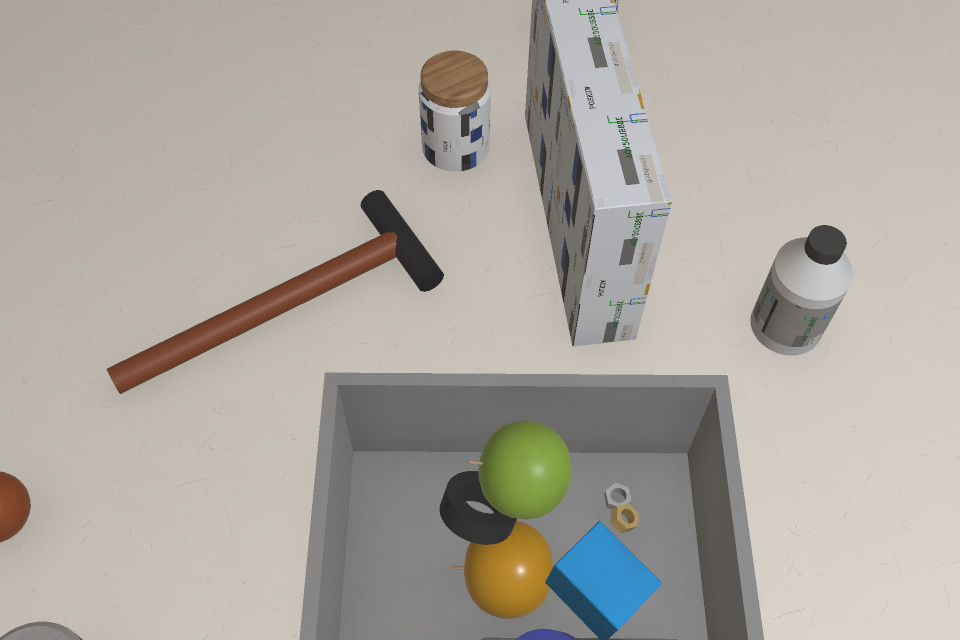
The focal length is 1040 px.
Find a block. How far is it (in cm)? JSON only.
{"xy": [602, 581], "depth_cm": 69.4}
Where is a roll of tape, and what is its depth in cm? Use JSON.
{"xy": [470, 518], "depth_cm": 72.8}
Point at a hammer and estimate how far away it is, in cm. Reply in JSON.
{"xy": [290, 294], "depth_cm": 92.2}
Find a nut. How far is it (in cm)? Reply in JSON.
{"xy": [628, 514], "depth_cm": 82.3}
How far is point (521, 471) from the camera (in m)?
0.701
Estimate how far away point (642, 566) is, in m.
0.700
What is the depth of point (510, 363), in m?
0.913
